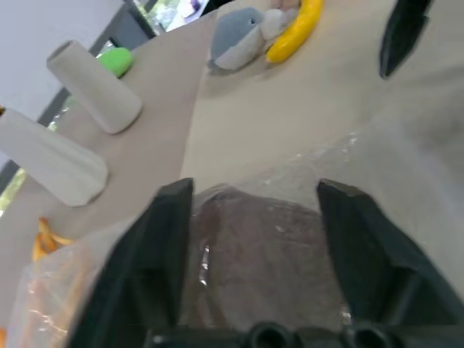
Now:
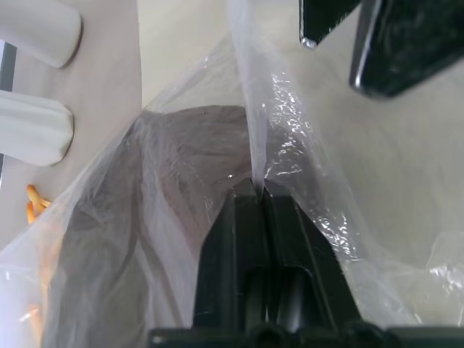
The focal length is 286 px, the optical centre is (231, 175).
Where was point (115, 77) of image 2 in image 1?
[159, 157]
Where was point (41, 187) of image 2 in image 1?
[54, 223]
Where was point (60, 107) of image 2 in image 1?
[103, 164]
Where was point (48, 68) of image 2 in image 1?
[99, 131]
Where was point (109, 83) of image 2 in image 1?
[151, 160]
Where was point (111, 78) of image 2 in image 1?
[155, 157]
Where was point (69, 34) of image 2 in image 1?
[130, 113]
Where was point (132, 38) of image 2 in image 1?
[182, 134]
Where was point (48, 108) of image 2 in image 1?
[95, 162]
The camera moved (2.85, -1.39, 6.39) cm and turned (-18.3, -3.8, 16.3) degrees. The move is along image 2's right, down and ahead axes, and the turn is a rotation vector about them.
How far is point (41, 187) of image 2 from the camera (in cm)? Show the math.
Same point in image 1: (54, 223)
Lens distortion: small
Corrected for the turn = (54, 223) rotated by (18.3, 3.8, -16.3) degrees = (90, 174)
Disparity in x = 90 - 41 = 49 px
Pixels from centre = 90 - 231 = -141 px
Depth = (focal length · move right - pixels from centre · move ahead) / disparity = (286 · 2.85 - (-141) · 6.39) / 49 = (815.1 - (-900.99)) / 49 = 1716.09 / 49 = 35.0 cm
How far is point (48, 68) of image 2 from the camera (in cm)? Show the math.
Same point in image 1: (99, 131)
Lens distortion: small
Corrected for the turn = (99, 131) rotated by (18.3, 3.8, -16.3) degrees = (91, 74)
Disparity in x = 91 - 48 = 43 px
Pixels from centre = 91 - 231 = -140 px
Depth = (focal length · move right - pixels from centre · move ahead) / disparity = (286 · 2.85 - (-140) · 6.39) / 43 = (815.1 - (-894.6)) / 43 = 1709.7 / 43 = 39.8 cm
